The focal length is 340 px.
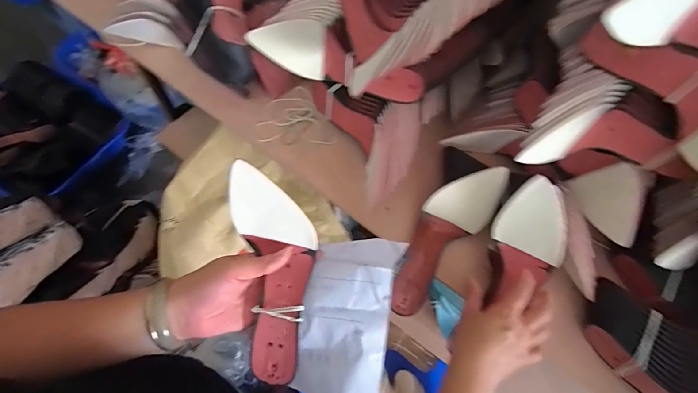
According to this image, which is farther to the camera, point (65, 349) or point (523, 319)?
point (523, 319)

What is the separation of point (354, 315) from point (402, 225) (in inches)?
10.49

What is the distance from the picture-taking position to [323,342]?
14.14 inches

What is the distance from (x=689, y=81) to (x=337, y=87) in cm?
42.6

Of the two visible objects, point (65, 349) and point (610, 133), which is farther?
point (610, 133)

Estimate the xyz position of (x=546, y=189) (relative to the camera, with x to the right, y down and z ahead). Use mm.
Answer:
(248, -9, 431)

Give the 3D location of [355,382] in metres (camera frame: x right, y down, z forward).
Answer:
(0.007, 0.188, 0.347)

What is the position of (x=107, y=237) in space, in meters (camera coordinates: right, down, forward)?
(-0.719, 0.123, 1.022)

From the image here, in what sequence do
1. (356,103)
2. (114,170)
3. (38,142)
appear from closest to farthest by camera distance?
(356,103), (38,142), (114,170)

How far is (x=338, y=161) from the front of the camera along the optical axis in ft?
1.91

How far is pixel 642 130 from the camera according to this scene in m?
0.41

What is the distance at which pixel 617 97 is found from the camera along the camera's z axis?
1.310 feet

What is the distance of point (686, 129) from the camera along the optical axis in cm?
38.2

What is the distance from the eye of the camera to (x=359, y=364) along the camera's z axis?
347mm

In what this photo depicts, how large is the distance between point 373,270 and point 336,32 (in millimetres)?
363

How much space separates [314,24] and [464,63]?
0.23 m

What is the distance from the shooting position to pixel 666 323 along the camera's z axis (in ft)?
1.42

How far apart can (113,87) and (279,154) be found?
4.275ft

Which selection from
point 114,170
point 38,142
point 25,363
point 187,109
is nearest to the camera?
point 25,363

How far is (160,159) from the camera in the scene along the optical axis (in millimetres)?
1558

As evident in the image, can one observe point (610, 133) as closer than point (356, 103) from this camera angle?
Yes

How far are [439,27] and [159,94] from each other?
1.49m

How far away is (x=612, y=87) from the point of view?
0.40 metres
